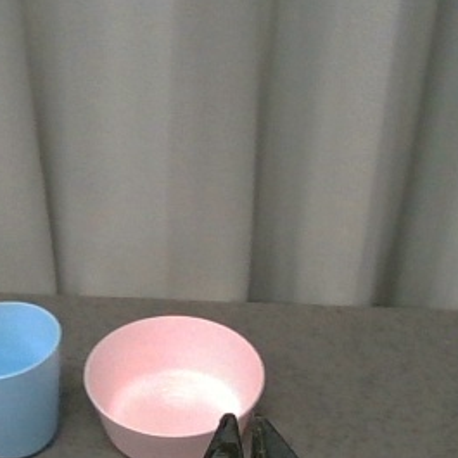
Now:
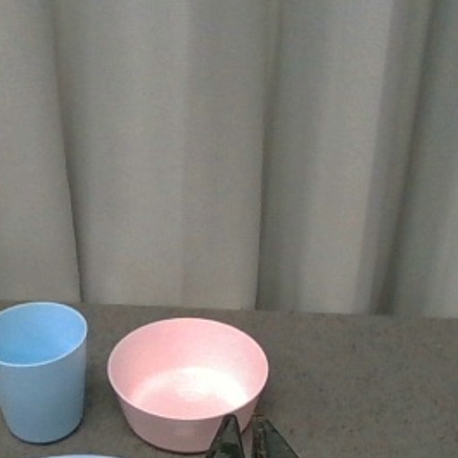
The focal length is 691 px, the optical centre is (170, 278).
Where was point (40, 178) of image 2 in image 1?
[9, 160]
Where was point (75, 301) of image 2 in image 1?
[50, 293]
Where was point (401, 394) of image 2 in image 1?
[409, 399]
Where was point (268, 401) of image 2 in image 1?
[264, 407]
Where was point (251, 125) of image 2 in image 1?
[244, 100]
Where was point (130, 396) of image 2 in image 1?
[109, 407]
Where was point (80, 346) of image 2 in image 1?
[52, 353]
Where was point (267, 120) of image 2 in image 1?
[261, 94]
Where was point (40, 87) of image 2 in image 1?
[7, 57]
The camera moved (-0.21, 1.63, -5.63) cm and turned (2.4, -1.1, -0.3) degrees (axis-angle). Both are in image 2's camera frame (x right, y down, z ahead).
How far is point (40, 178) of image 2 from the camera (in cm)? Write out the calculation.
Match in image 1: (9, 160)
Lens distortion: small
Corrected for the turn = (9, 160) rotated by (-2.4, 1.1, 0.3) degrees = (24, 189)
Shift in x = 24 - 40 = -16 px
Pixels from centre = 24 - 170 = -146 px
Depth = (focal length · move right - pixels from centre · move ahead) / shift = (691 · (-0.21) - (-146) · (-5.63)) / (-16) = (-145.11 - 821.98) / (-16) = -967.09 / (-16) = 60.4 cm
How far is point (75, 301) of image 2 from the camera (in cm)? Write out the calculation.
Match in image 1: (50, 293)
Lens distortion: small
Corrected for the turn = (50, 293) rotated by (-2.4, 1.1, 0.3) degrees = (63, 321)
Shift in y = 321 - 301 = 20 px
Pixels from centre = 321 - 278 = 43 px
Depth = (focal length · move down - pixels from centre · move ahead) / shift = (691 · 1.63 - 43 · (-5.63)) / 20 = (1126.33 - (-242.09)) / 20 = 1368.42 / 20 = 68.4 cm
